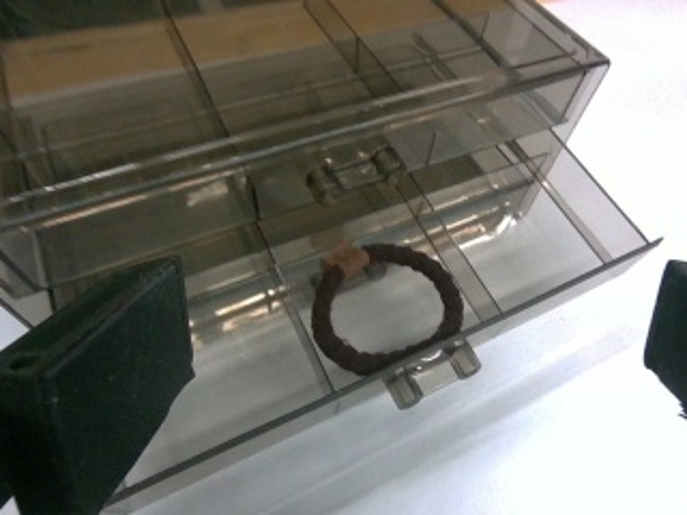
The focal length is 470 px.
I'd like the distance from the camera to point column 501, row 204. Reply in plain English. Its depth is about 25.5 cm.
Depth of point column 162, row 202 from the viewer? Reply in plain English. 14.6 cm from the camera.
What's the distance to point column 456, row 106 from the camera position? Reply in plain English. Point column 456, row 106 sits about 16.9 cm away.
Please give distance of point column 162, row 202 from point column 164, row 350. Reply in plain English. About 7.5 cm.
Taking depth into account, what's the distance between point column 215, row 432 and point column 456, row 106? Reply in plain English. Just about 16.4 cm.
